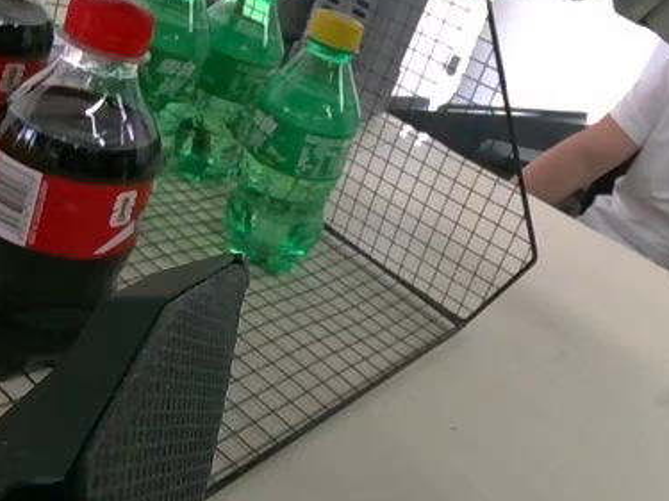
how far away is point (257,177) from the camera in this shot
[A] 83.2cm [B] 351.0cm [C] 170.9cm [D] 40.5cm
[D] 40.5cm
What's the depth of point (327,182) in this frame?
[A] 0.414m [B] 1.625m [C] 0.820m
[A] 0.414m
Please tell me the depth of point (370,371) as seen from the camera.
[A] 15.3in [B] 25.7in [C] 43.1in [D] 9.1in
[A] 15.3in
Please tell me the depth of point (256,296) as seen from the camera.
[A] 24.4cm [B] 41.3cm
[B] 41.3cm
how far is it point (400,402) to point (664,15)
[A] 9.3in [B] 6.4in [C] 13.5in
[A] 9.3in
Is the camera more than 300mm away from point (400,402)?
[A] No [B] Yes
[B] Yes
